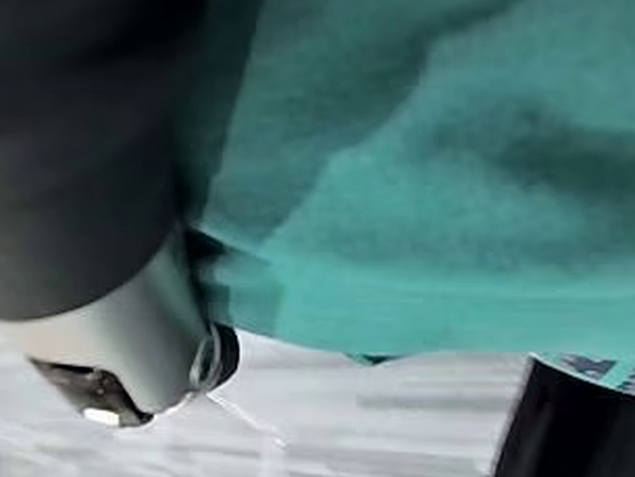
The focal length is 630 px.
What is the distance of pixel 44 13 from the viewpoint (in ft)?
0.23

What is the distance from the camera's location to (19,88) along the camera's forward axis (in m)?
0.07

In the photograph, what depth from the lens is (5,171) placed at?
82 millimetres

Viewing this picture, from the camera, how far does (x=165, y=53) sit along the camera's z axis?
3.25 inches

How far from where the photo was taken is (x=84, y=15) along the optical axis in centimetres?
7.2

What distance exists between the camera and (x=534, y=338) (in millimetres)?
128

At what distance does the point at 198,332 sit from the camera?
0.412 ft

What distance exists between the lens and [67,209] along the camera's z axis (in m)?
0.09

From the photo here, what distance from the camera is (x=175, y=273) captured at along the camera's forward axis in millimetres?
115
